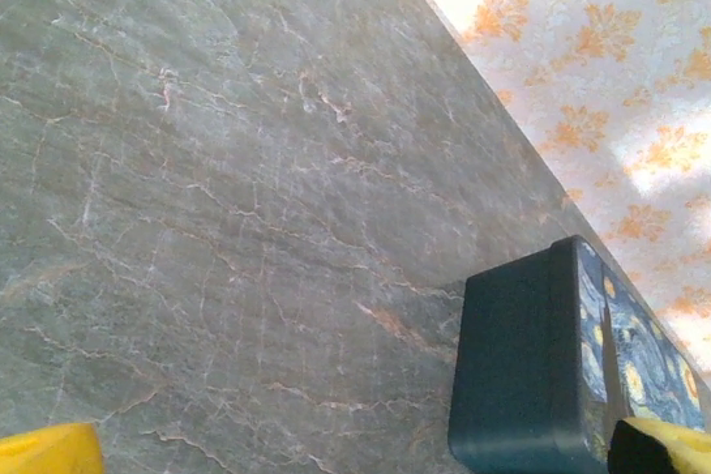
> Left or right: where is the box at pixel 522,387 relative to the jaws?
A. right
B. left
A
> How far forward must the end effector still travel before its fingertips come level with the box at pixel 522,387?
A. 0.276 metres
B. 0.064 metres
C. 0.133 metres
C
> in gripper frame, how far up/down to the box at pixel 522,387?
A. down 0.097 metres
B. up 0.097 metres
A
